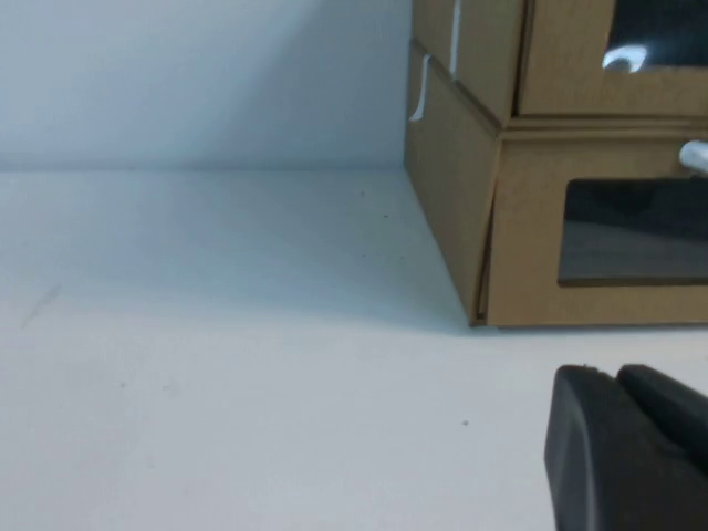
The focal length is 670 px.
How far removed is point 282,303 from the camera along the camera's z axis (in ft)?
1.655

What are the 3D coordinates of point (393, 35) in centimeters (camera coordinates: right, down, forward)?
(4.6, -25.0, 71.4)

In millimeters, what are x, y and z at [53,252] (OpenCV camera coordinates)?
(-252, -16, 578)

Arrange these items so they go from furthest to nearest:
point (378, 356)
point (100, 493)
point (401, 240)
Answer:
point (401, 240)
point (378, 356)
point (100, 493)

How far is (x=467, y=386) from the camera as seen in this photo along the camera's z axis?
1.371ft

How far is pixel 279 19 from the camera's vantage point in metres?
0.697

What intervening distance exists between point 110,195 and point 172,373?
0.331 metres

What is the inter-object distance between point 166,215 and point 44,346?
8.87 inches

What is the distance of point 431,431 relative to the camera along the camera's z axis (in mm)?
380

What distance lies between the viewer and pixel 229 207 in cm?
67.1

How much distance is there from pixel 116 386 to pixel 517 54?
1.017ft

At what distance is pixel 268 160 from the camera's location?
0.768m

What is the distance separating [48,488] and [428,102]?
441mm

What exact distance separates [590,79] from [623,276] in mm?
148

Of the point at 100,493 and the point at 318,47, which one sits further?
the point at 318,47

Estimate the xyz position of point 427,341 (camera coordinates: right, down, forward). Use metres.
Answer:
(0.054, 0.048, 0.463)

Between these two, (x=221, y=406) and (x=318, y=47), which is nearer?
(x=221, y=406)

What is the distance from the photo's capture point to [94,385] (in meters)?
0.415

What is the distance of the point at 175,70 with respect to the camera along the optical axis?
71.4cm

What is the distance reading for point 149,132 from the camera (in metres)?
0.744

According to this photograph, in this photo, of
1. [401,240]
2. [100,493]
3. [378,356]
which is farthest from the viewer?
[401,240]

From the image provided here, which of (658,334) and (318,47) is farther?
(318,47)

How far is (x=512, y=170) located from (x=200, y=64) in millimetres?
421
